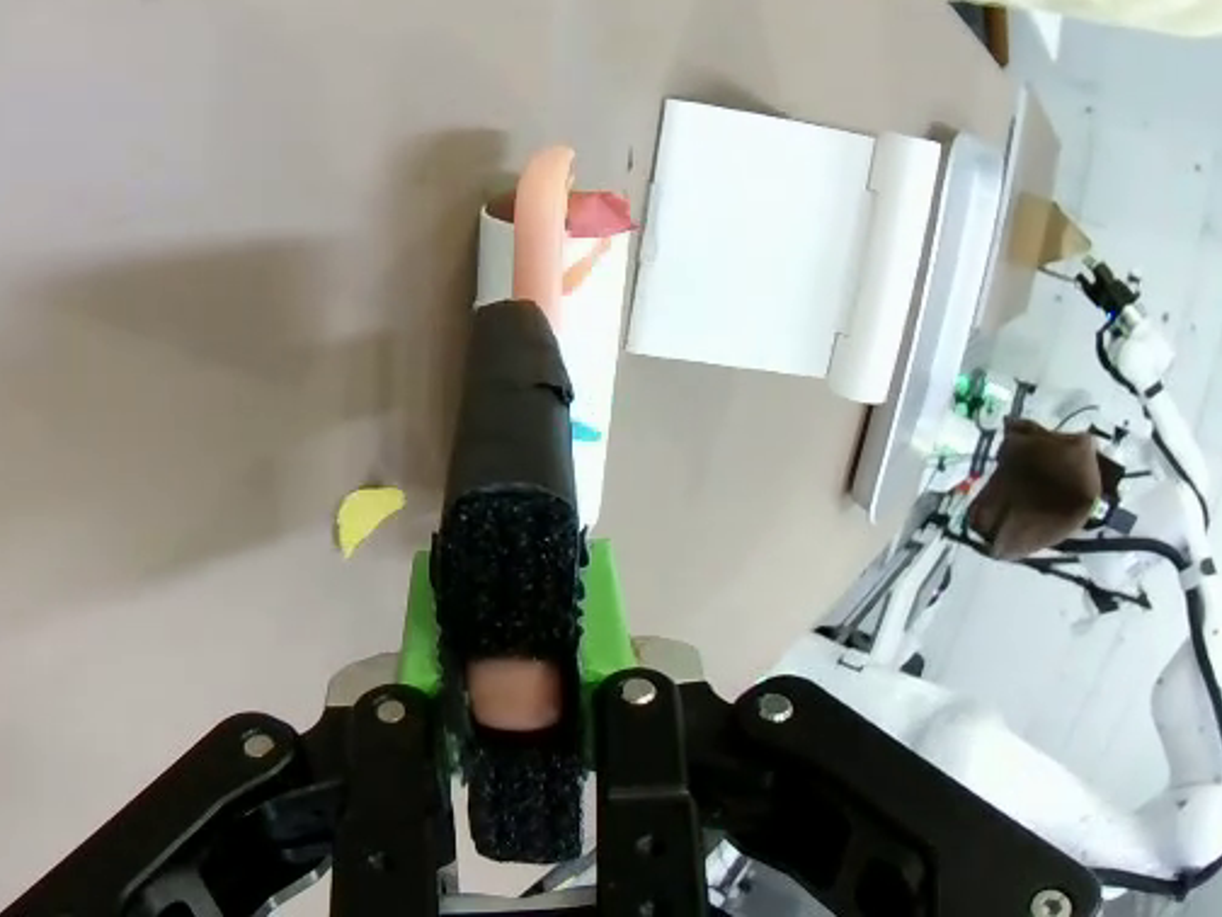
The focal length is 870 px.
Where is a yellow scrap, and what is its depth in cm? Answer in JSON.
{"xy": [367, 522], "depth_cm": 26.2}
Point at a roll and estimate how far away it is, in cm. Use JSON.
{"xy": [595, 335], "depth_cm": 31.9}
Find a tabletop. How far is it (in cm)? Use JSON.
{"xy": [66, 120], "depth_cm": 15.6}
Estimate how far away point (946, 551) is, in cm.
266.2
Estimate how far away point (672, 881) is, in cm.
7.7
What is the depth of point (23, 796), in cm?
18.9
